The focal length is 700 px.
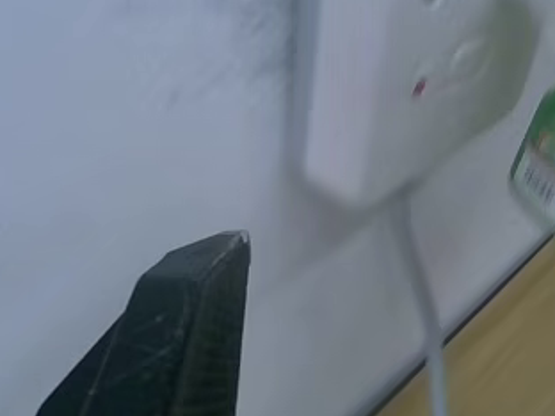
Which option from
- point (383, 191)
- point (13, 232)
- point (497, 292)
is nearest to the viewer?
point (13, 232)

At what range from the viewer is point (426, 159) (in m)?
0.201

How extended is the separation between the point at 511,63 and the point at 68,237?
0.448ft

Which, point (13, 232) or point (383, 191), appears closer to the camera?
point (13, 232)

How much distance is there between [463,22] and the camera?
0.578ft

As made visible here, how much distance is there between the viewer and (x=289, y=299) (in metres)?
0.234

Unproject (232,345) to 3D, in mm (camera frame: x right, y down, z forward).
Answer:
(-5, 16, 87)

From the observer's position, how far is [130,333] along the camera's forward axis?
73 millimetres

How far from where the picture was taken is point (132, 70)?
5.72 inches

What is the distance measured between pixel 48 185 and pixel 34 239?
0.012 metres

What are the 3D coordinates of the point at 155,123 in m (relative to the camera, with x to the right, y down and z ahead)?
(-0.026, -0.019, 0.157)

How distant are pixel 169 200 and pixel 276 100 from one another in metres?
0.037

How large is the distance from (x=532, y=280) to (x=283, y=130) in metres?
0.264

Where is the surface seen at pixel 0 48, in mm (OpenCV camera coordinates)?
(-47, -27, 125)

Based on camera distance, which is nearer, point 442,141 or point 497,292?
point 442,141

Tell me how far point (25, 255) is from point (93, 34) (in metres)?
0.049

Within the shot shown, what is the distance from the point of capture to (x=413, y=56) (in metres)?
0.168

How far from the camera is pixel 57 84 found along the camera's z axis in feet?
0.446

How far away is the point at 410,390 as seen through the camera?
339 mm

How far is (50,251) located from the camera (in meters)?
0.156

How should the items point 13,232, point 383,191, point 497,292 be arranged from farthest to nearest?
point 497,292, point 383,191, point 13,232

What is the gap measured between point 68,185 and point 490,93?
125mm
